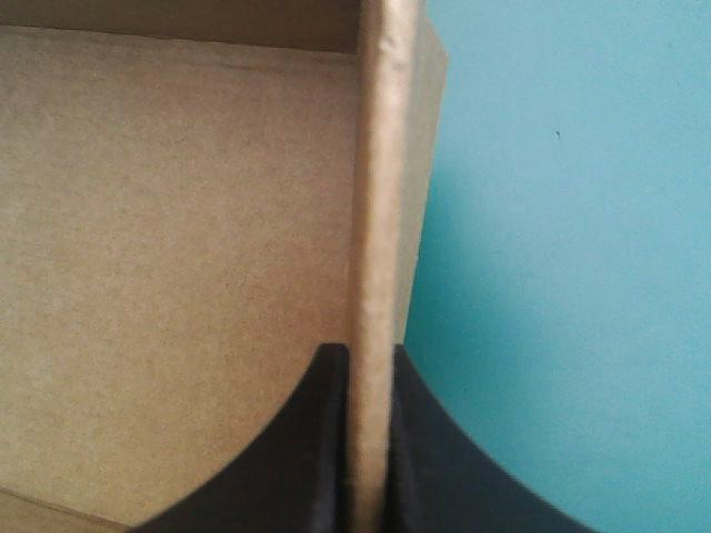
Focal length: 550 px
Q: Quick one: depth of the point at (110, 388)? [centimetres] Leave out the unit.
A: 18
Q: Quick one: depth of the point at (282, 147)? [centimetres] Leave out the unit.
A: 17
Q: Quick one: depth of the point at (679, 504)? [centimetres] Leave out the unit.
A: 23
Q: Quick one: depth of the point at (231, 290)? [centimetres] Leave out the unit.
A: 17
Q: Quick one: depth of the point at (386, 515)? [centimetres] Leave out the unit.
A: 9
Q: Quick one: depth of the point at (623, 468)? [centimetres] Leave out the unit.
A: 24
